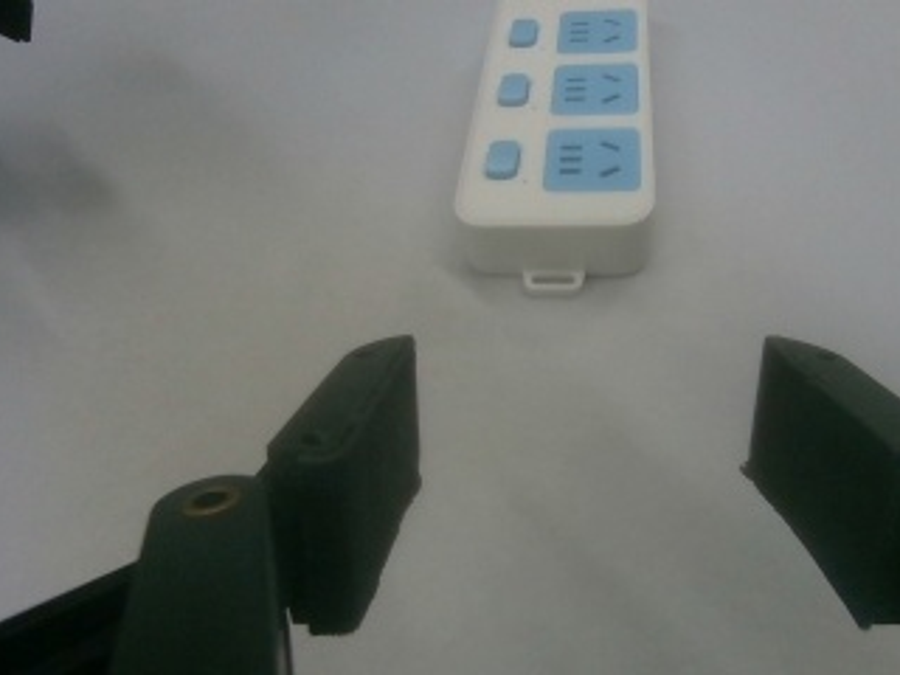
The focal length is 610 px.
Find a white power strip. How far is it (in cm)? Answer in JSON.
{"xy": [558, 172], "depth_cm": 22.1}
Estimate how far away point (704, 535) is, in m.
0.177
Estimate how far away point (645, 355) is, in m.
0.212
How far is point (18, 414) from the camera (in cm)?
21.8
